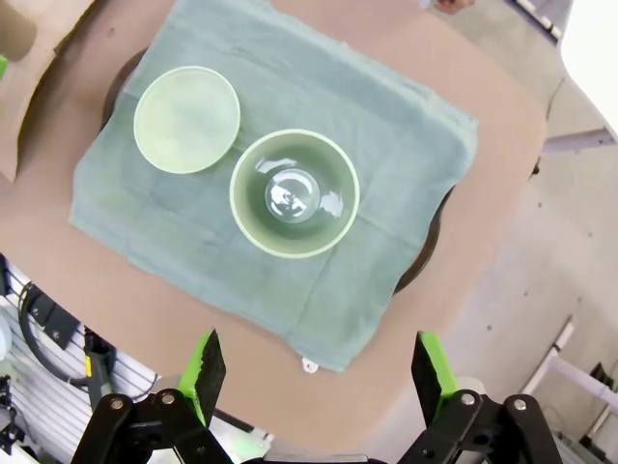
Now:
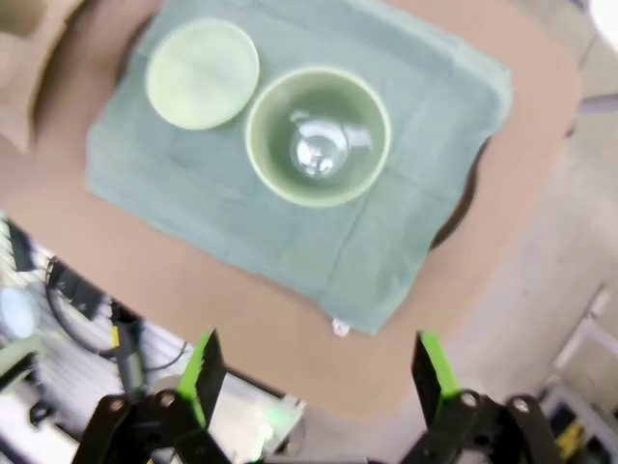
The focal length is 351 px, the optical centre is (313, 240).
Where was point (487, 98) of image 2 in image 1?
[453, 149]
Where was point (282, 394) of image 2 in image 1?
[250, 428]
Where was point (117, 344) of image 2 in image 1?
[89, 374]
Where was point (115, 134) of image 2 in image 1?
[98, 170]
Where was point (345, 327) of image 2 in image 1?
[314, 364]
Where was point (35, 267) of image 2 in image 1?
[9, 292]
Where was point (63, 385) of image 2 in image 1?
[32, 410]
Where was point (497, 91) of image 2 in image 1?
[463, 143]
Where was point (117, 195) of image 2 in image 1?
[97, 230]
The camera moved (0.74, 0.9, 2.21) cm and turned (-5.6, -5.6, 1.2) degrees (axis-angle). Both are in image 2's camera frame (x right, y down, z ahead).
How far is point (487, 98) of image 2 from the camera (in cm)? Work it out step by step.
Match in image 1: (453, 149)
Lens distortion: too large to triangulate
Estimated depth ≈ 32.9 cm
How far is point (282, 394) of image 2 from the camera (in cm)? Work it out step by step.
Match in image 1: (250, 428)
Lens distortion: too large to triangulate
Estimated depth ≈ 59.2 cm
